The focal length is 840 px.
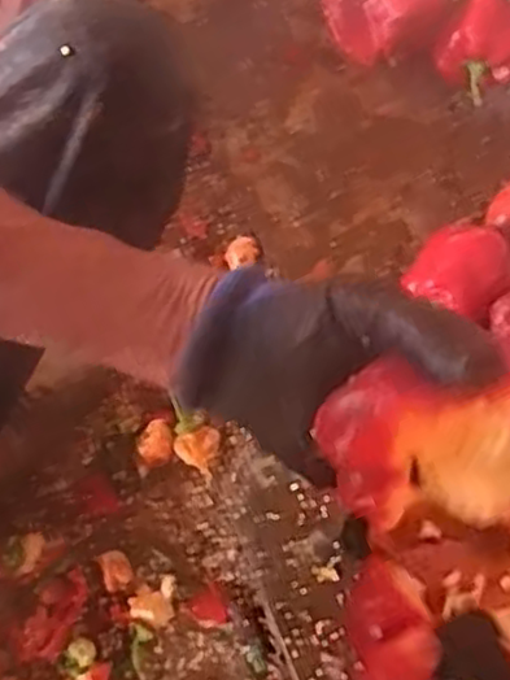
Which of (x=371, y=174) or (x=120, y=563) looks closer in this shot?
(x=120, y=563)

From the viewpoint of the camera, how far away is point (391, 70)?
2.948 ft

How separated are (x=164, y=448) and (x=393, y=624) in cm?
51.1

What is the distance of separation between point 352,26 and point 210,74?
0.522ft

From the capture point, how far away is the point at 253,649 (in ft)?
2.548

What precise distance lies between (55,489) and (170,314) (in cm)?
47.0

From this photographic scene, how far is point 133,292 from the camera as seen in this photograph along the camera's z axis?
379mm

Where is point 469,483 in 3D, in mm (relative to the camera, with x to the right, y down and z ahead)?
(73, 49, 305)

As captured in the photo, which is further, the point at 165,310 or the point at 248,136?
the point at 248,136

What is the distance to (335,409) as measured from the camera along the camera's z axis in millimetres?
314

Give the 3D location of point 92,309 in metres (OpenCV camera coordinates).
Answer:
(-0.075, -0.014, 0.379)

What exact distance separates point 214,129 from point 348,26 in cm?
18.5

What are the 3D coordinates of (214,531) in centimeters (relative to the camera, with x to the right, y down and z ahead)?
(-3.9, 17.6, 79.5)

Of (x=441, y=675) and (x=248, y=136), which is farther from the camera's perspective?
(x=248, y=136)

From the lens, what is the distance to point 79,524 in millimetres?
788

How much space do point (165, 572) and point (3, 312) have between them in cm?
47.5

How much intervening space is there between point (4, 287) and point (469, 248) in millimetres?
510

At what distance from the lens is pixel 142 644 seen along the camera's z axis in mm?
759

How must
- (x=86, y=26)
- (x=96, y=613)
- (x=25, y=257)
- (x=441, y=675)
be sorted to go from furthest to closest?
(x=96, y=613) → (x=86, y=26) → (x=25, y=257) → (x=441, y=675)

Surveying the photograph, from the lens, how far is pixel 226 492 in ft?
2.612

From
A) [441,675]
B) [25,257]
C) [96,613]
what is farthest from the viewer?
[96,613]

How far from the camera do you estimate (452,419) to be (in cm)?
30.2

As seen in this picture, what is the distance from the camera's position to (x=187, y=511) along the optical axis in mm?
799
